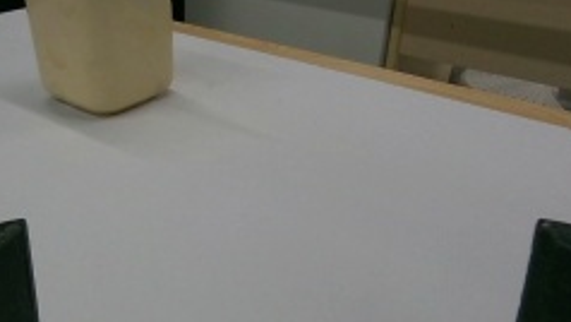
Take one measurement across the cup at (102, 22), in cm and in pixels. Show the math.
True span ≈ 9.6 cm
Edges: (32, 30), (170, 15)
Span in pixels = √((170 − 32)² + (30 − 15)²) = 139 px
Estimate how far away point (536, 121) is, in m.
0.371
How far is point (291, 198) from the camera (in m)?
0.283
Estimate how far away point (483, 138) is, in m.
0.348
